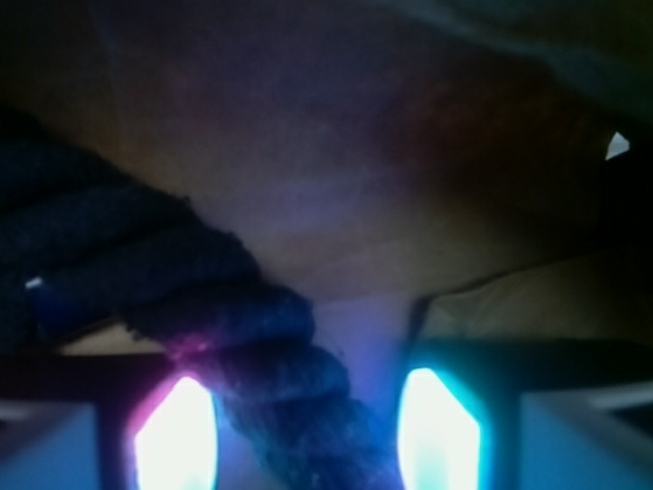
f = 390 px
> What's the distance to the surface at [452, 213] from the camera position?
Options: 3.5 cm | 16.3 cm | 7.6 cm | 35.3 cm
7.6 cm
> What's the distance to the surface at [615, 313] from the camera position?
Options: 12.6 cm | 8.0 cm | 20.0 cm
8.0 cm
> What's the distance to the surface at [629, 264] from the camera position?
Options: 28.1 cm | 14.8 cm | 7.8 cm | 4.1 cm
7.8 cm
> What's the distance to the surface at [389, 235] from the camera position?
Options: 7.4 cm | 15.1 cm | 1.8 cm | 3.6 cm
7.4 cm
